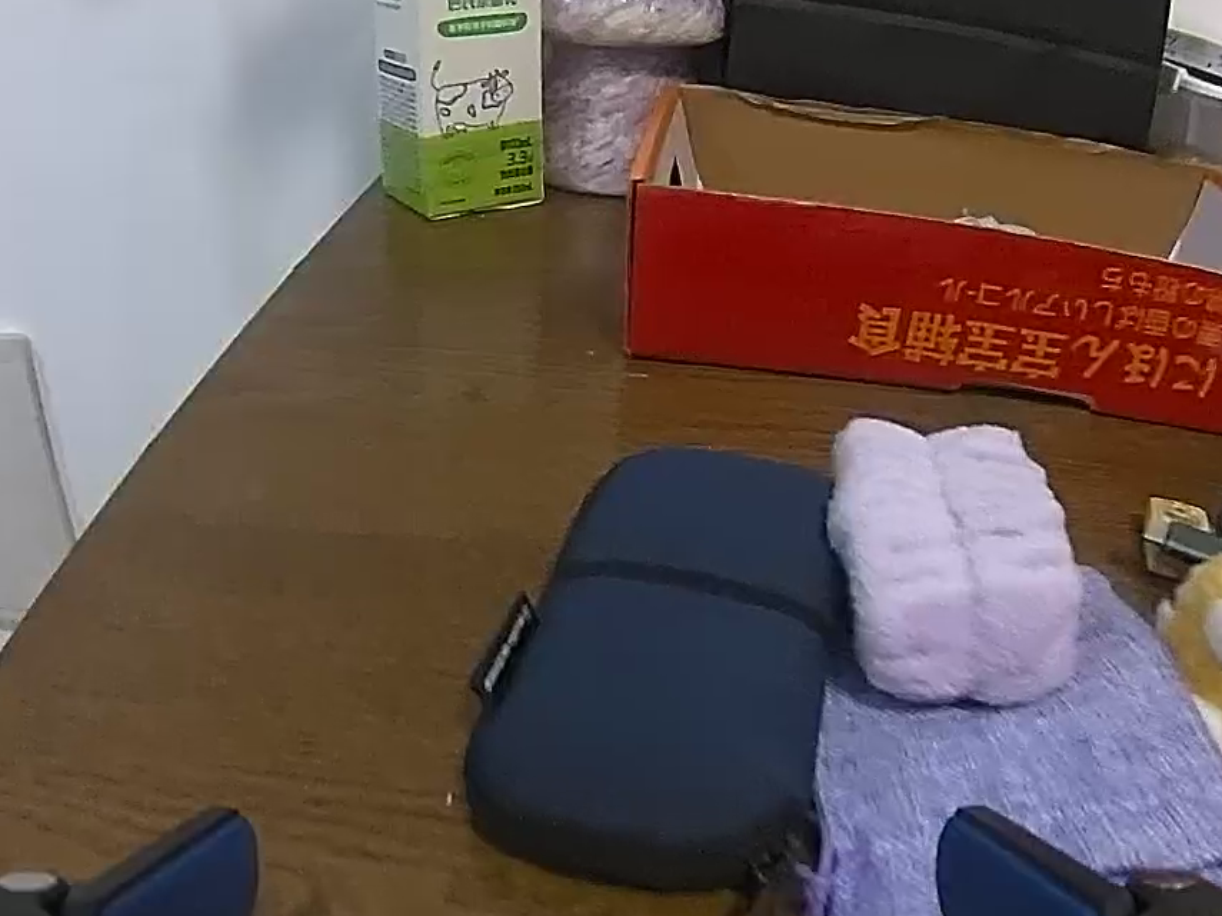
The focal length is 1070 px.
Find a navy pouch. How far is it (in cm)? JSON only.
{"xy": [649, 702], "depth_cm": 21.5}
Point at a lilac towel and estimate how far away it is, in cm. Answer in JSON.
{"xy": [944, 528], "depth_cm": 24.5}
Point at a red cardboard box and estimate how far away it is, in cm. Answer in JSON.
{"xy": [792, 237], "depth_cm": 37.0}
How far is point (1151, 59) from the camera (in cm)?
50.0
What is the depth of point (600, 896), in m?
0.208
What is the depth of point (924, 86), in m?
0.539
